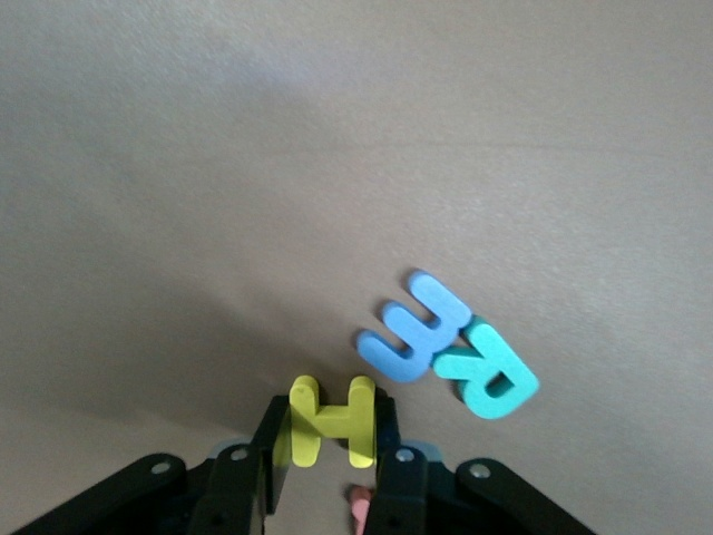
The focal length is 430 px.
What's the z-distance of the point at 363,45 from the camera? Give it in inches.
5.2 inches, roughly.
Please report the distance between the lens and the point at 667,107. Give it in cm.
Its depth is about 14.1 centimetres.
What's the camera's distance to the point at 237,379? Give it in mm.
The depth is 153 millimetres.
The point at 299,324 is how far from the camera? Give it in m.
The point at 299,324 sits about 0.150 metres away.
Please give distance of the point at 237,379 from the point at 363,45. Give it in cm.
Around 11.9 centimetres.
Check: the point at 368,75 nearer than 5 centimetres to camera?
no
